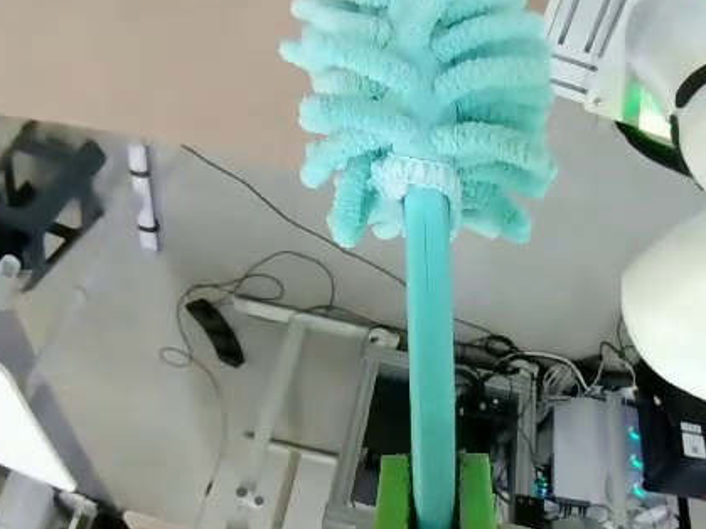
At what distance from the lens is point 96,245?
7.013 feet

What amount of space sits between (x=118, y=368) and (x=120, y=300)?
53.2cm

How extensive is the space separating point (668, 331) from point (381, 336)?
1740 mm

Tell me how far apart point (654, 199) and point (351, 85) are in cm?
158.0

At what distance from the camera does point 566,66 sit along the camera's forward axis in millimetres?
614

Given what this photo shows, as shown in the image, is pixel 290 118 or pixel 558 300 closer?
pixel 290 118

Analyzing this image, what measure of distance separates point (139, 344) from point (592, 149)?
1.976 metres

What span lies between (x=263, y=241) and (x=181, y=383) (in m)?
1.074

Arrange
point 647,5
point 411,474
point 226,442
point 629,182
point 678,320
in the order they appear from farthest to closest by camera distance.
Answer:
point 226,442 > point 629,182 > point 647,5 > point 678,320 > point 411,474

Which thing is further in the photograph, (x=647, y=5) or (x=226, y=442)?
(x=226, y=442)

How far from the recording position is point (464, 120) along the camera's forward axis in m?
0.128

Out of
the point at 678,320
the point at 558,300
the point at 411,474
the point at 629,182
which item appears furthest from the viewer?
the point at 558,300

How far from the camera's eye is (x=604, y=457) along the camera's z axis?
1.834 metres

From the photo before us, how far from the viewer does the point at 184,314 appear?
230.5 cm

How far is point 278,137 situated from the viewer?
593 mm

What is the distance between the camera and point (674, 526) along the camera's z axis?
2.130m

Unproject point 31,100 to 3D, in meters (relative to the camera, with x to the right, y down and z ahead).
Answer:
(-0.364, -0.189, 0.609)

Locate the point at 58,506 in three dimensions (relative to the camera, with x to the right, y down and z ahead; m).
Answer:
(-2.538, 1.959, 4.468)

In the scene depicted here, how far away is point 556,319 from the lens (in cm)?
186.1

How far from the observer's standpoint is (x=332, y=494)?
164.6cm

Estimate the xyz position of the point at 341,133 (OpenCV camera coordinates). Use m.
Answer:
(-0.003, -0.028, 0.128)

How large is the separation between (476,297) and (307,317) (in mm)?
593

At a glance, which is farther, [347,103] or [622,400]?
[622,400]
